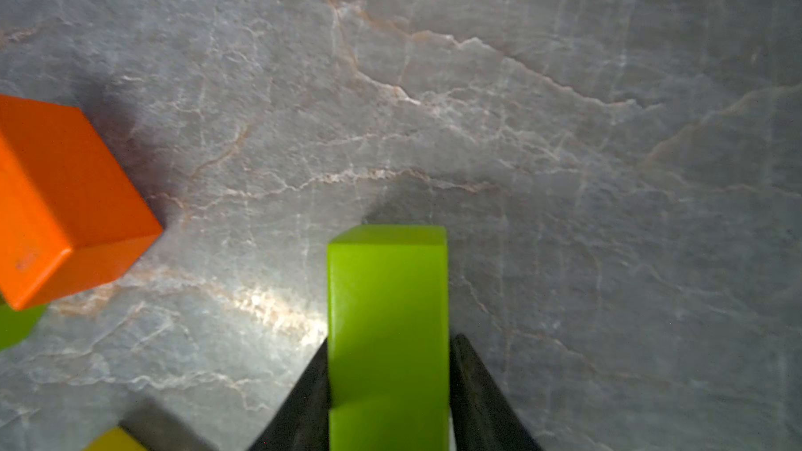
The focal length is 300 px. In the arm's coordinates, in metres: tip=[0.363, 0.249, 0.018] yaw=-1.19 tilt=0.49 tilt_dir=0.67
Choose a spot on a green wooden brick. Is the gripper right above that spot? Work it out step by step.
Green wooden brick: pixel (379, 393)
Where the gripper would land: (392, 357)
Offset right in the picture ≈ 0.000 m
Offset up in the picture ≈ 0.002 m
Picture right, in the arm's axes = (cos(yaw), sin(yaw)) = (cos(-1.19), sin(-1.19)) = (0.372, -0.928)
Picture up, in the arm's axes = (-sin(yaw), cos(yaw)) = (0.928, 0.372)
Move = offset right * picture right + offset up * picture up = 0.000 * (0.372, -0.928) + 0.002 * (0.928, 0.372) = (0.002, 0.001) m
New position = tip + move = (0.363, 0.249) + (0.002, 0.001) = (0.365, 0.250) m
Length of the move = sqrt(0.002^2 + 0.001^2) = 0.002 m
Lined up (within 0.02 m)? 0.002 < 0.02, so yes
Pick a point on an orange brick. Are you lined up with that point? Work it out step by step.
Orange brick: pixel (61, 223)
Where the gripper would land: (392, 357)
Offset right in the picture ≈ -0.095 m
Offset up in the picture ≈ 0.040 m
Picture right, in the arm's axes = (cos(yaw), sin(yaw)) = (cos(-1.19), sin(-1.19)) = (0.372, -0.928)
Picture up, in the arm's axes = (-sin(yaw), cos(yaw)) = (0.928, 0.372)
Move = offset right * picture right + offset up * picture up = -0.095 * (0.372, -0.928) + 0.040 * (0.928, 0.372) = (0.002, 0.103) m
New position = tip + move = (0.363, 0.249) + (0.002, 0.103) = (0.365, 0.352) m
Length of the move = sqrt(0.002^2 + 0.103^2) = 0.103 m
Lined up (within 0.02 m)? 0.103 >= 0.02, so no
